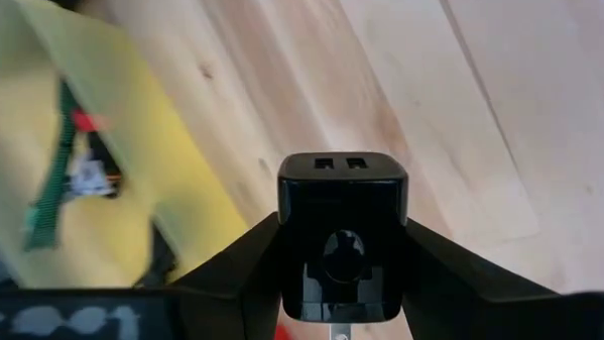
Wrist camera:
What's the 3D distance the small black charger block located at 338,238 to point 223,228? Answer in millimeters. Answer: 163 millimeters
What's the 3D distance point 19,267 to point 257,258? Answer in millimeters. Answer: 311 millimeters
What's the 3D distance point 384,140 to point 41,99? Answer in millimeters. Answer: 297 millimeters
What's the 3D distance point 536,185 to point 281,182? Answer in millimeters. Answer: 152 millimeters
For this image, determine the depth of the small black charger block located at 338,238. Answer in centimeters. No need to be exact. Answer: 7 centimeters
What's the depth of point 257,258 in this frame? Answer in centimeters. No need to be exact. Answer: 7 centimeters
